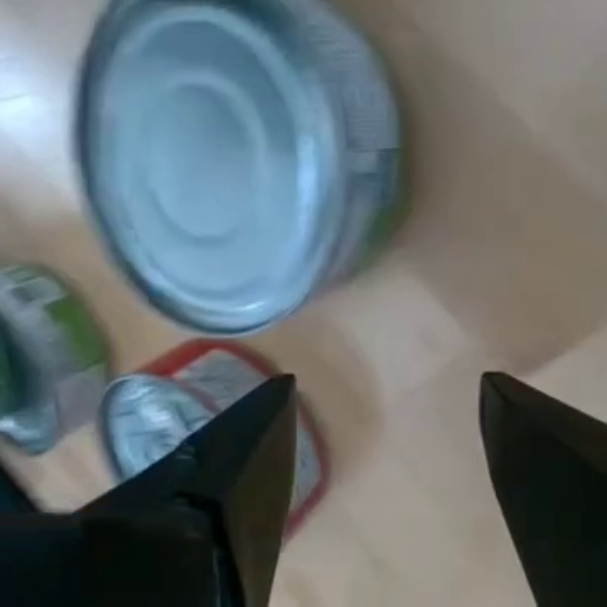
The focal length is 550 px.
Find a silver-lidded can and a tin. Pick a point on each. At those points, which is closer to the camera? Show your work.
Silver-lidded can: pixel (155, 412), depth ~ 18.8 cm
Tin: pixel (51, 329), depth ~ 22.4 cm
Compare the depths: 18.8 < 22.4
Closer: silver-lidded can
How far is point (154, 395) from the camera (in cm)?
18.5
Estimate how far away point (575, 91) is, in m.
0.120
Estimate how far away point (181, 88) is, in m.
0.122
